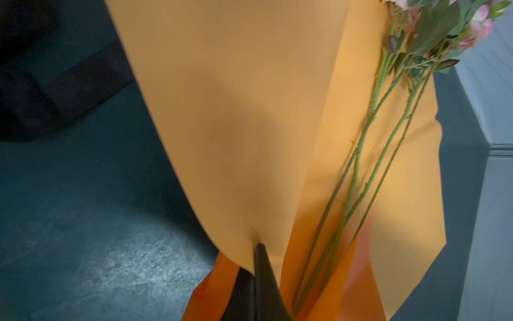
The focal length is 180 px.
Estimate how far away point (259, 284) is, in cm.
6.7
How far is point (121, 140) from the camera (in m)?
0.129
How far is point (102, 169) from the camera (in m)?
0.125
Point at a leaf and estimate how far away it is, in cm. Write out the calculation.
Pixel: (446, 21)
Endpoints: (429, 23), (444, 37)
Span in pixels = sqrt((444 - 429)^2 + (37 - 23)^2) = 21 px
Real span ≈ 2.7 cm
Distance = focal length * real span / span in pixels = 180 * 2.7 / 21 = 23.1 cm
